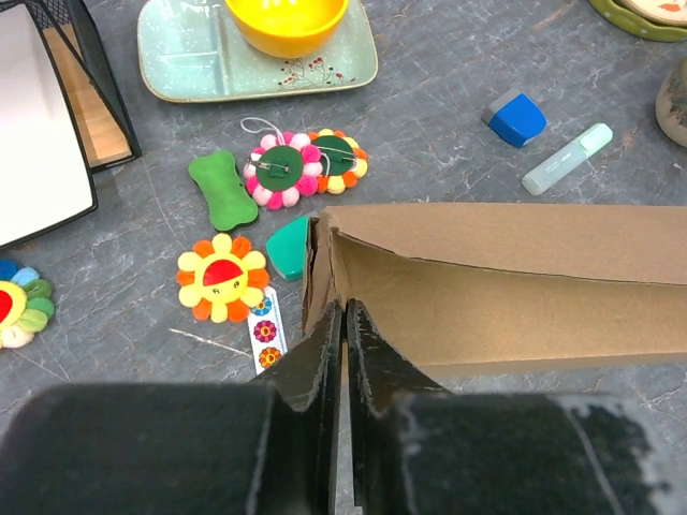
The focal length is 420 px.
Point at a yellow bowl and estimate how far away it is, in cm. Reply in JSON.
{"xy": [280, 37], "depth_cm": 35.4}
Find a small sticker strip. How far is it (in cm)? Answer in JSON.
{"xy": [265, 329], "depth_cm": 33.1}
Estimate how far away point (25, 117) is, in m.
0.336
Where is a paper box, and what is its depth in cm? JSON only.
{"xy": [476, 289], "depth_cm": 17.6}
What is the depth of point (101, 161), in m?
0.352
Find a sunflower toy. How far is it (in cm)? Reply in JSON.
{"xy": [27, 308], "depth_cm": 30.6}
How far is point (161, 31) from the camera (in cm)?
39.5
